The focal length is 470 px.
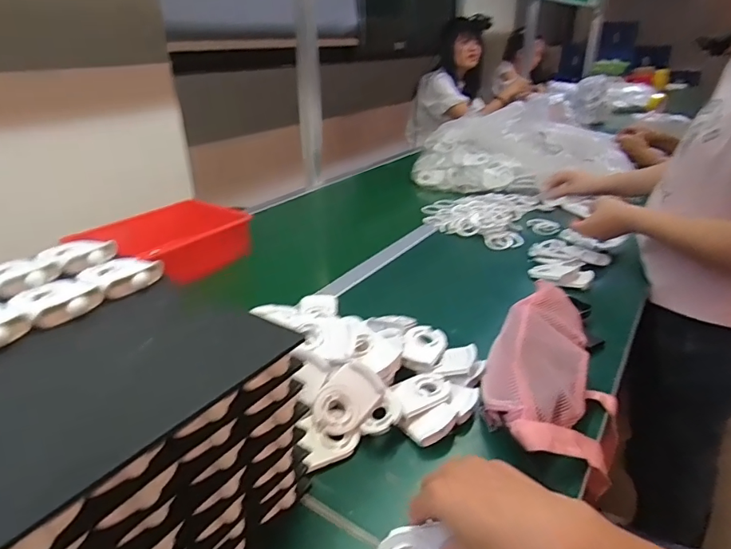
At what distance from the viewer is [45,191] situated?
1.235m

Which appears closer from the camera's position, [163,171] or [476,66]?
[163,171]

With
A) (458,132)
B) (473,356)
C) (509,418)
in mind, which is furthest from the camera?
(458,132)

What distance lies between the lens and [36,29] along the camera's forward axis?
113.7cm

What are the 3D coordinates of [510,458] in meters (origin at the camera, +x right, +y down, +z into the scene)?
(0.168, 0.213, 0.545)

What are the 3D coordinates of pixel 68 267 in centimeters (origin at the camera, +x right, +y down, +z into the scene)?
(-30.8, -0.7, 48.7)

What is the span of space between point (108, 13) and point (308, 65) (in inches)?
19.91

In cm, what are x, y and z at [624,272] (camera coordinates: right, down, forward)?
(47.2, -0.4, 85.8)

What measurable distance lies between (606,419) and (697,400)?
15.86 inches

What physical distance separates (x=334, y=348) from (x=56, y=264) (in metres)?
0.312

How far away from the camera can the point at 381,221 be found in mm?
1432

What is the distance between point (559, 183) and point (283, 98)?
787 mm

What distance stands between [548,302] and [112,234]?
79.2 centimetres

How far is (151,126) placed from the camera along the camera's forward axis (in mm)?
1348

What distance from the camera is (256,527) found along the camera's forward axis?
0.434m

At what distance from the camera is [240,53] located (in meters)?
1.295

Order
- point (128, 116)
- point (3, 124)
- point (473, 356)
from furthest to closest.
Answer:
point (128, 116) > point (3, 124) > point (473, 356)

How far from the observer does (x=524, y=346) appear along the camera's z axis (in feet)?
1.854

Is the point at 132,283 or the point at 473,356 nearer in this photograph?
the point at 132,283

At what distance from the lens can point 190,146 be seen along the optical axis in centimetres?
140.9

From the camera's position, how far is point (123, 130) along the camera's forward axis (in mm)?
1316

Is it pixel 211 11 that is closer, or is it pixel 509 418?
pixel 509 418

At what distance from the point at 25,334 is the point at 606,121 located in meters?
2.371
